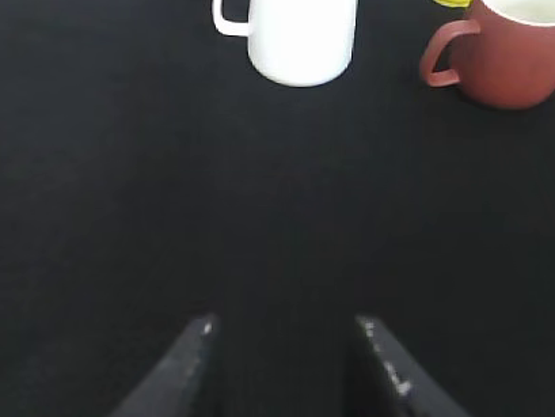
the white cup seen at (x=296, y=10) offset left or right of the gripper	0.6 inches right
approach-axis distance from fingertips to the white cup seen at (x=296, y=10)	15.9 inches
